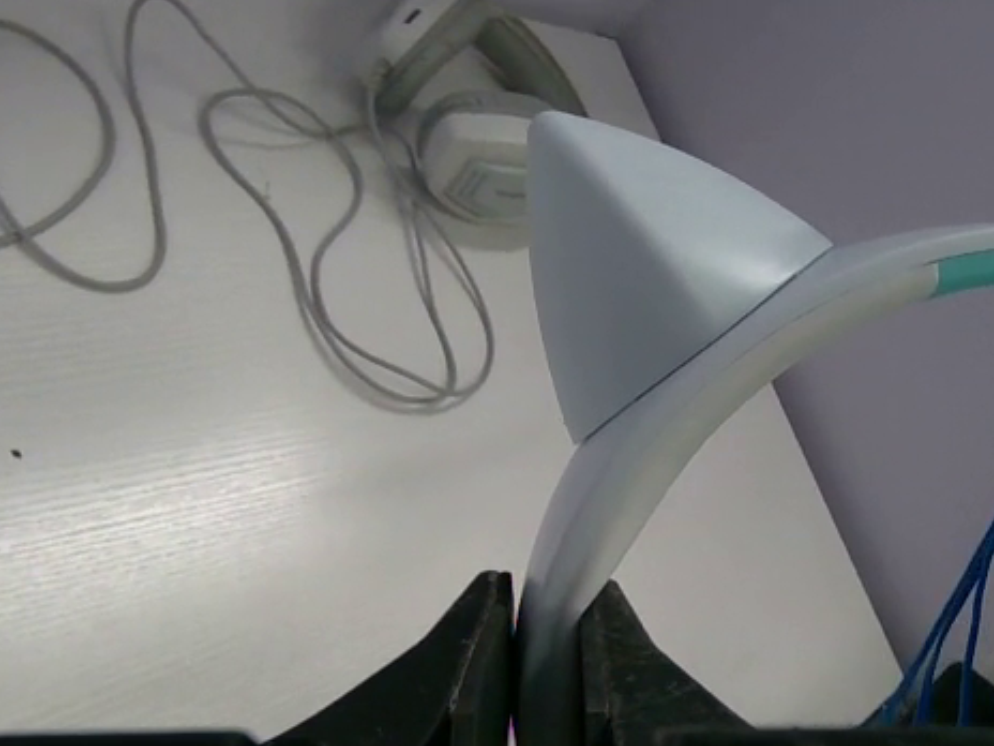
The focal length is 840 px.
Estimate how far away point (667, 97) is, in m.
0.84
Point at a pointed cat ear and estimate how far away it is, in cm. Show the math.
Location: (656, 249)
Edge pixels: (536, 121), (705, 345)
Size in pixels = √((705 − 536)² + (345 − 121)²) = 281 px
True size ≈ 4.0 cm
Depth = focal length × true size ÷ size in pixels = 840 × 4.0 ÷ 281 = 12.0 cm
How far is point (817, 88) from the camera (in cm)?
73.6
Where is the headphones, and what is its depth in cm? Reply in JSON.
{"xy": [472, 133], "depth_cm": 53.5}
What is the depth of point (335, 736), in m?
0.08
